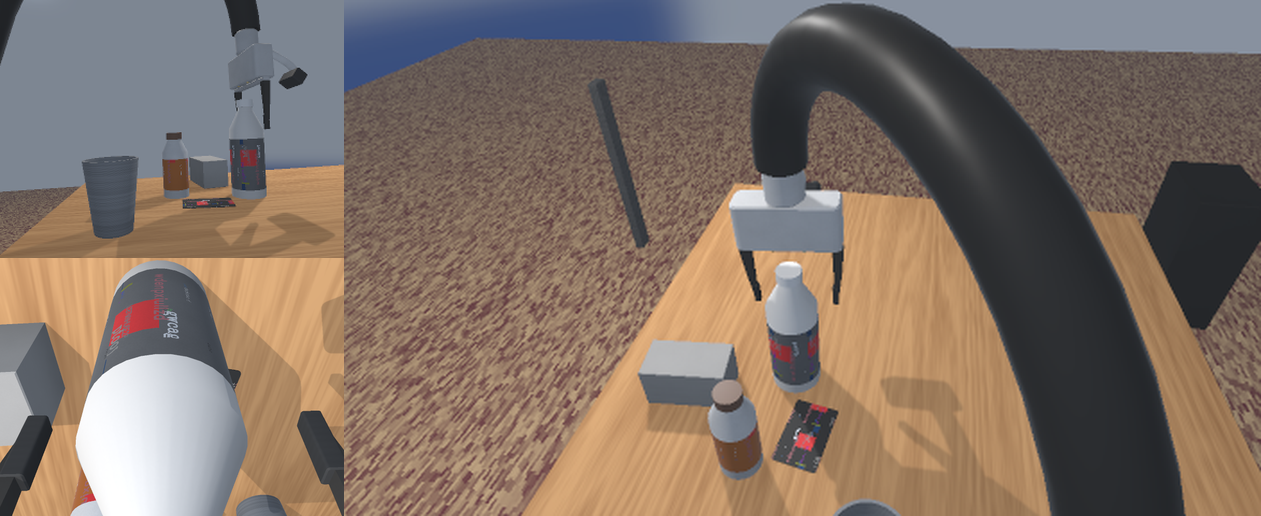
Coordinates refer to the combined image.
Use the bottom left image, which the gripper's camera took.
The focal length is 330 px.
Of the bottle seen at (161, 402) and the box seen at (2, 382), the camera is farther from the box.
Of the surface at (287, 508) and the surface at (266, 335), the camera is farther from the surface at (287, 508).
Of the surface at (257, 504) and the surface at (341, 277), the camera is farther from the surface at (257, 504).
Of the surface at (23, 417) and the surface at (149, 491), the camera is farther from the surface at (23, 417).
